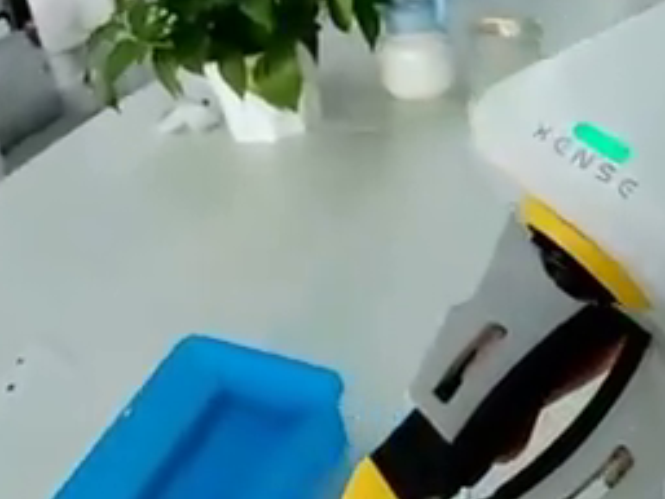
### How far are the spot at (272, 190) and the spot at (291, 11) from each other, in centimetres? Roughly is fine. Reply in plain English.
Measured point to point, the spot at (272, 190) and the spot at (291, 11) are 20 centimetres apart.

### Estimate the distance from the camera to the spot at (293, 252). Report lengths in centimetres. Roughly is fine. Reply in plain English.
The estimated depth of the spot at (293, 252) from the camera is 50 centimetres.

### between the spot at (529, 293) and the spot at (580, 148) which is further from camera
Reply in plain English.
Of the two, the spot at (529, 293) and the spot at (580, 148), the farther is the spot at (529, 293).

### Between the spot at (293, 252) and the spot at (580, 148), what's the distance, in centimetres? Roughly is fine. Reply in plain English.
Measured in 3D, the distance from the spot at (293, 252) to the spot at (580, 148) is 43 centimetres.

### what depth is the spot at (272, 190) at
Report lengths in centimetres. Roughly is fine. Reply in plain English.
Measured from the camera, the spot at (272, 190) is 60 centimetres away.

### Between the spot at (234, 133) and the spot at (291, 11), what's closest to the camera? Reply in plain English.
Checking the spot at (234, 133) against the spot at (291, 11), the one with less depth is the spot at (291, 11).

